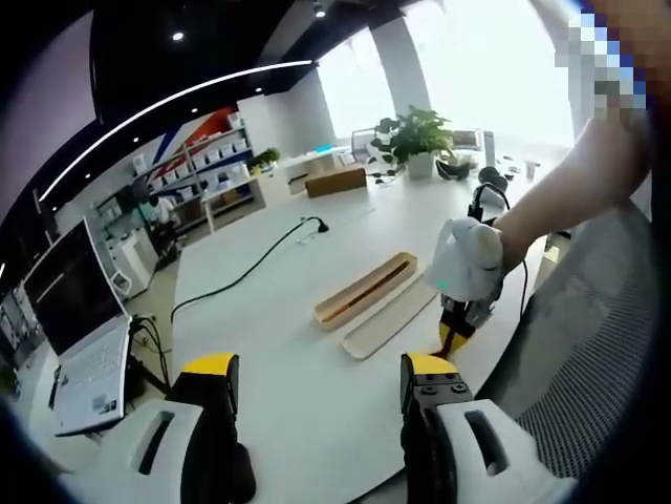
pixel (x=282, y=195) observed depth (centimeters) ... 297.9
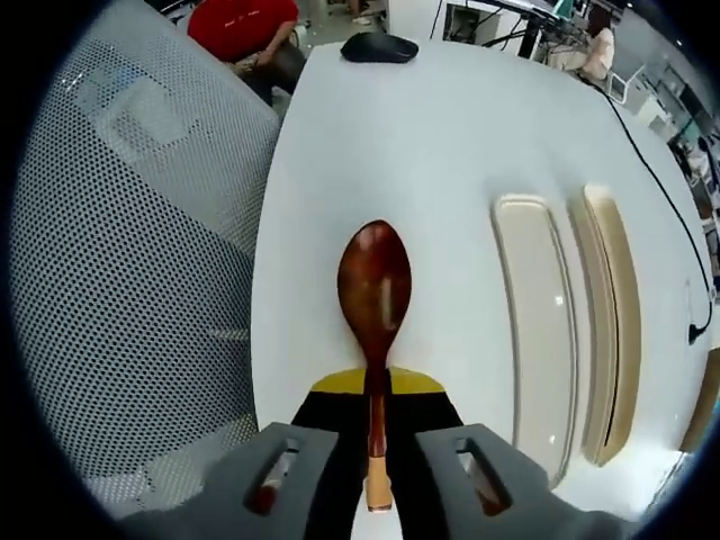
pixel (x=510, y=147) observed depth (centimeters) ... 16.7
